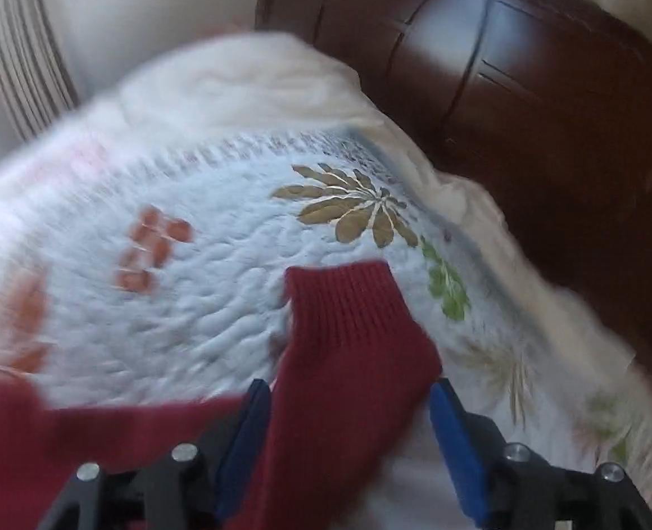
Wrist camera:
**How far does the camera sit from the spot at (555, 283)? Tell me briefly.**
The spot at (555, 283) sits 51.0 centimetres from the camera.

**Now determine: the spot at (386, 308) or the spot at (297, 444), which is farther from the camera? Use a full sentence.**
Of the spot at (386, 308) and the spot at (297, 444), the one farther from the camera is the spot at (386, 308).

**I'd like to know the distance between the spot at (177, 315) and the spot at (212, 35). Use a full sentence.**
The actual distance between the spot at (177, 315) and the spot at (212, 35) is close to 179.1 centimetres.

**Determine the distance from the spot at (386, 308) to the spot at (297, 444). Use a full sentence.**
The distance separating the spot at (386, 308) and the spot at (297, 444) is roughly 10.2 centimetres.

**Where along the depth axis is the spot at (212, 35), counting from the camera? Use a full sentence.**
The z-distance from the camera to the spot at (212, 35) is 143.7 centimetres.

